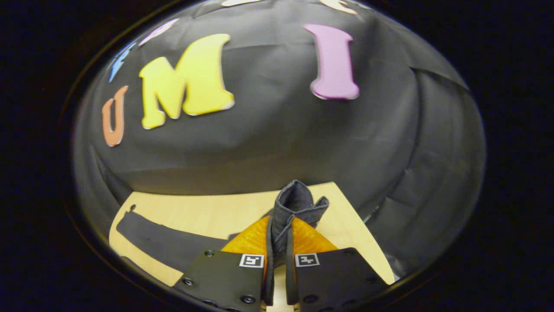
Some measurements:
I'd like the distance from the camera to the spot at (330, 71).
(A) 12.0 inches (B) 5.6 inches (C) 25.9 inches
(A) 12.0 inches
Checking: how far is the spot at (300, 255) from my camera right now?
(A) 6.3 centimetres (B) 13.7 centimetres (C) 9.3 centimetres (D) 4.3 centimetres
(A) 6.3 centimetres
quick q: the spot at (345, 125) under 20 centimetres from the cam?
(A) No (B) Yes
(A) No
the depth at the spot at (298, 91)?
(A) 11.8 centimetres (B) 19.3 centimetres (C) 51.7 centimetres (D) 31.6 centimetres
(D) 31.6 centimetres
